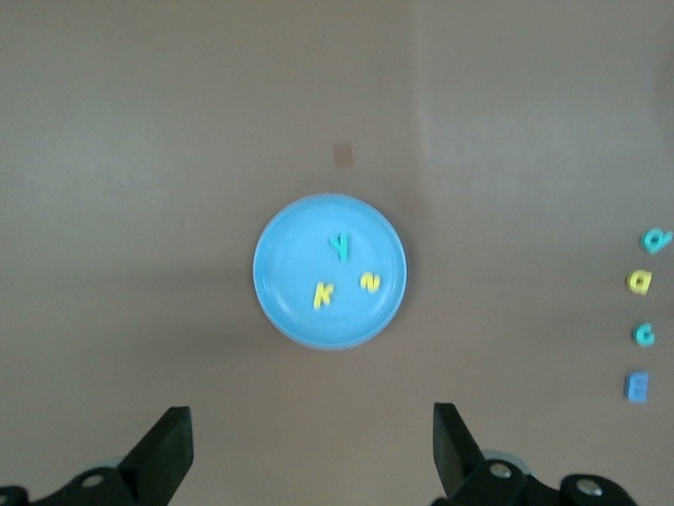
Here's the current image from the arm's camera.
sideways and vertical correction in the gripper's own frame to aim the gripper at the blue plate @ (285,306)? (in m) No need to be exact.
0.06 meters to the left, then 0.04 meters down.
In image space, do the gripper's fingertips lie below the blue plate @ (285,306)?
Yes.
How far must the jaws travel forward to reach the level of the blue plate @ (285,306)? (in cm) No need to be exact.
38 centimeters.
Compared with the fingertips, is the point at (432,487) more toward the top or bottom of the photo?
Bottom.
